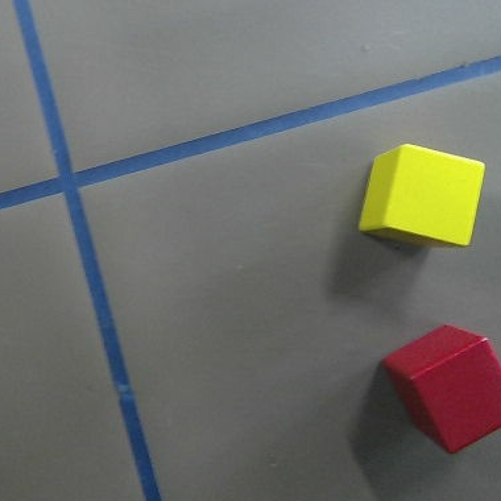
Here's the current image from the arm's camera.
[request] teleop here, will the yellow block at column 423, row 190 fit between the pads at 5cm open? Format: JSON
[reply] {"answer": false}
[request] Let me know the depth of the red block at column 452, row 385. Report lengths in cm. Format: JSON
[reply] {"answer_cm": 33.6}
[request] Ignore everything else; how wide is the red block at column 452, row 385 in cm? Format: JSON
[reply] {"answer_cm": 6.3}
[request] Estimate the real-world distance between the red block at column 452, row 385 and the yellow block at column 423, row 190. Report lengths in cm. Format: JSON
[reply] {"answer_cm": 10.8}
